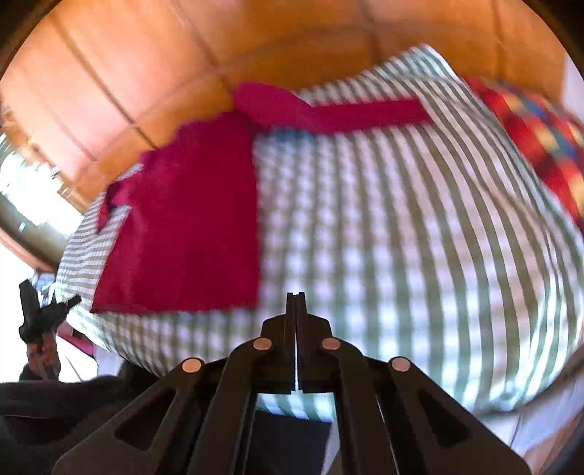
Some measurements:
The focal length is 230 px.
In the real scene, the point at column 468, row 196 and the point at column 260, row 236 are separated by 27.1 centimetres, point to point.
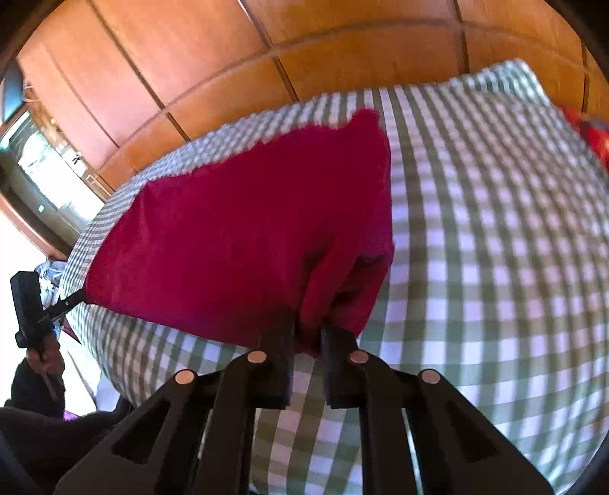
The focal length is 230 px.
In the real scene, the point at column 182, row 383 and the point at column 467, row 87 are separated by 54.6 centimetres, point to point.
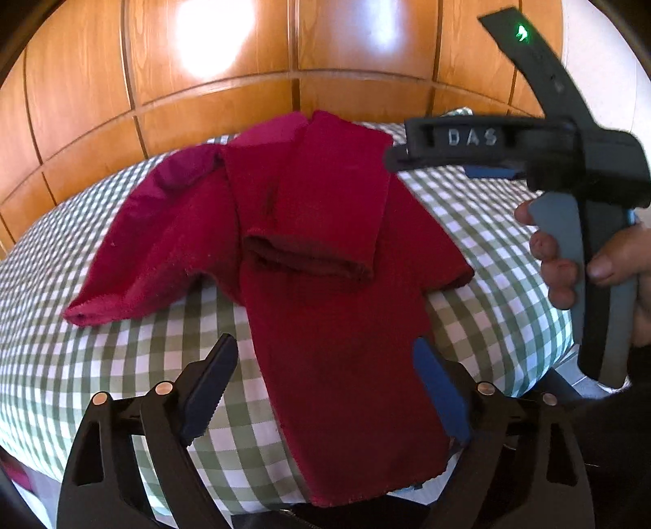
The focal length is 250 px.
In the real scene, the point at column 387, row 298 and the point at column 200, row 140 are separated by 58.8 centimetres, point to point.
